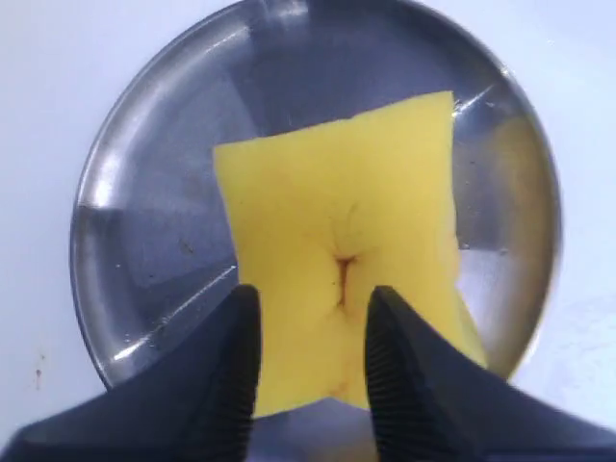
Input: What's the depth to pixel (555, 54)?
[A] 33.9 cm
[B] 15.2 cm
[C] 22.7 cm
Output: [C] 22.7 cm
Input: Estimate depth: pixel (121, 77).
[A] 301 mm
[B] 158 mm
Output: [A] 301 mm
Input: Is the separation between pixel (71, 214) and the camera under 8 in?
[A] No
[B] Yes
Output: [A] No
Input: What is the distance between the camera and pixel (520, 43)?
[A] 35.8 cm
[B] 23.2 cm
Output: [B] 23.2 cm
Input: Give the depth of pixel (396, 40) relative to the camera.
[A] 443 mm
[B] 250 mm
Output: [B] 250 mm
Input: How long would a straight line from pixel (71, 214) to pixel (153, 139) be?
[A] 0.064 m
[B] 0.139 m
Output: [A] 0.064 m
